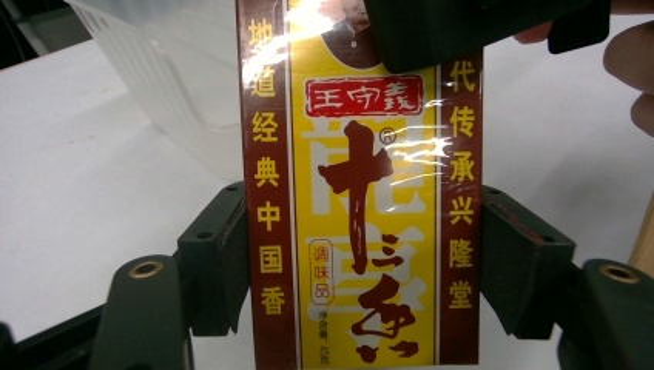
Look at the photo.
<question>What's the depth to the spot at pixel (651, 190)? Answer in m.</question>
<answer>approximately 0.192 m</answer>
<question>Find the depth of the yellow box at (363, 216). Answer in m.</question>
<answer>approximately 0.075 m</answer>
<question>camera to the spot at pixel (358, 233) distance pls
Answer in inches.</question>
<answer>approximately 3.0 in</answer>
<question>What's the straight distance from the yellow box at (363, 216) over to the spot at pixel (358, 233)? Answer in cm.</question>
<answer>approximately 0.4 cm</answer>
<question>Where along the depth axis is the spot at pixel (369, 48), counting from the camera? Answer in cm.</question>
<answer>approximately 7.2 cm</answer>
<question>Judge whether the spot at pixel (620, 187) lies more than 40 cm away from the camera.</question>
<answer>no</answer>
